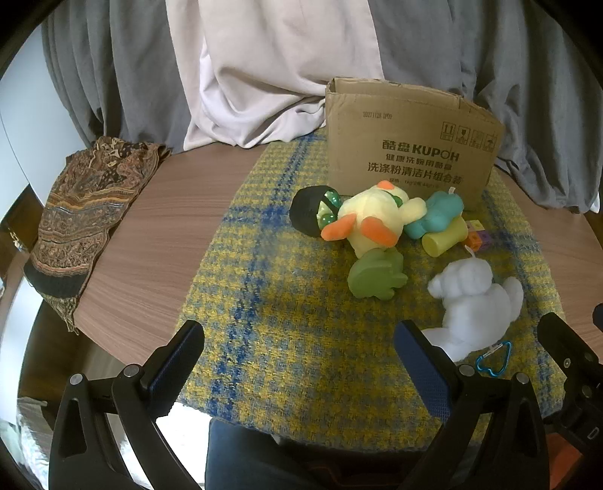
> Which is at a greater distance from the camera, the round wooden table near (158, 241) or the yellow plush duck near (377, 216)?
[1] the round wooden table
[2] the yellow plush duck
[1]
> Figure out whether the surface at (332, 254) or the surface at (379, 198) is nearer the camera.
[1] the surface at (332, 254)
[2] the surface at (379, 198)
[2]
> How far back from the lens is the yellow cylinder near (445, 237)?
[1] 226 millimetres
[2] 463 millimetres
[3] 951 millimetres
[1]
> quick q: the white plush near (475, 305) farther from cam than the cardboard box near (410, 150)?
[1] No
[2] Yes
[1]
> Estimate depth: the yellow-blue plaid mat near (294, 308).
[1] 342 millimetres
[2] 771 millimetres
[3] 514 millimetres
[4] 228 millimetres
[4]
> Report the depth value at the surface at (302, 107).
[1] 258 millimetres
[2] 461 millimetres
[3] 144 millimetres
[2]
> Looking at this photo, what's the depth of the surface at (331, 87)?
[1] 253 millimetres
[2] 532 millimetres
[1]
> What depth does the camera see the surface at (331, 236) at?
[1] 82 millimetres
[2] 226 millimetres
[3] 136 millimetres
[2]
